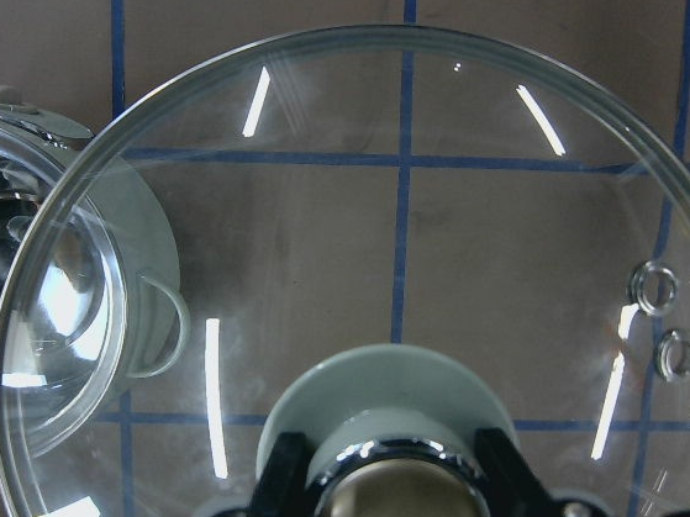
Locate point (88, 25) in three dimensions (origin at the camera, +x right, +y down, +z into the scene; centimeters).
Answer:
(-21.2, -19.3, 46.8)

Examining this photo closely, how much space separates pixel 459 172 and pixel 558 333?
0.172 metres

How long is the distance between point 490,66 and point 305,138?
0.325m

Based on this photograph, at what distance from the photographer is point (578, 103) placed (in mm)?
172

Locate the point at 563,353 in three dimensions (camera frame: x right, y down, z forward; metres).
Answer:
(0.197, 0.086, 0.516)

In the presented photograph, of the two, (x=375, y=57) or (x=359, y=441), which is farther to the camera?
(x=375, y=57)

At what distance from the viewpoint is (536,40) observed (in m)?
0.472

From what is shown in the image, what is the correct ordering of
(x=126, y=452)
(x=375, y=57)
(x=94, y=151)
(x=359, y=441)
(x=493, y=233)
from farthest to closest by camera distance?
(x=493, y=233)
(x=126, y=452)
(x=375, y=57)
(x=94, y=151)
(x=359, y=441)

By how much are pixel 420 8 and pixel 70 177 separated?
0.381 metres

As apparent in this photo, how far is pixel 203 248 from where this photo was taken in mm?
471

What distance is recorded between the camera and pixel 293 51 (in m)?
0.163

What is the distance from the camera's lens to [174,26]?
18.46 inches

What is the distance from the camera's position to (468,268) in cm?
50.4

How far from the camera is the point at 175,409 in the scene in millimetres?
463

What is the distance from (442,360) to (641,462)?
539mm

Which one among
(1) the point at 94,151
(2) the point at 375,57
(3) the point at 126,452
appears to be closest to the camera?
(1) the point at 94,151

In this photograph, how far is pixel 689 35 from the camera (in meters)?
0.473

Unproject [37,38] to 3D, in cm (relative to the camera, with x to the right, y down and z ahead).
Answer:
(-25.5, -18.2, 47.0)

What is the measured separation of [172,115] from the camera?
16.6 cm

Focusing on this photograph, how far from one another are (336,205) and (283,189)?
0.157 feet

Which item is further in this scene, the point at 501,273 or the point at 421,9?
the point at 501,273

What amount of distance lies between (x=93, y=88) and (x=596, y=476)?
0.563m

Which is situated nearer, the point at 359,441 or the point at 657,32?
the point at 359,441
